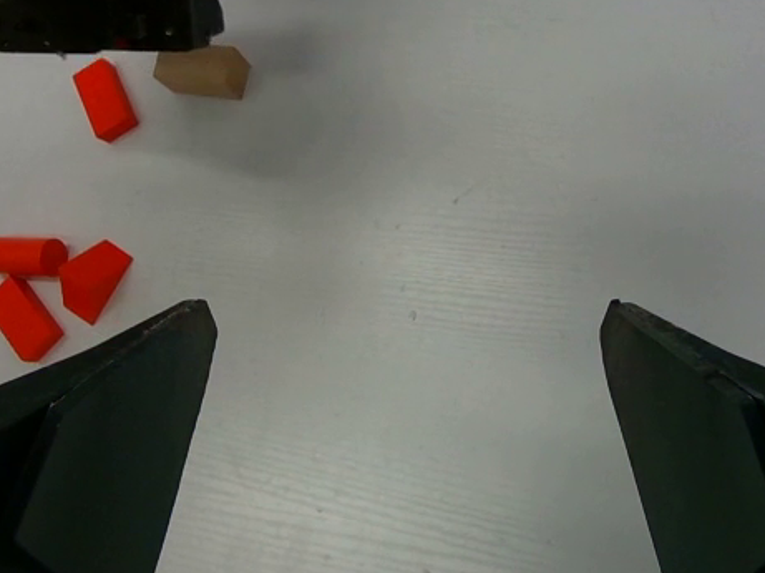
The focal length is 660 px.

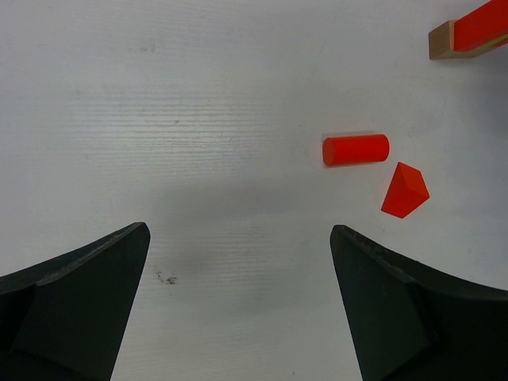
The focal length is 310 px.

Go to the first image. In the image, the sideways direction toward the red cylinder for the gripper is left.
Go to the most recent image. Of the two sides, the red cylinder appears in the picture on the right.
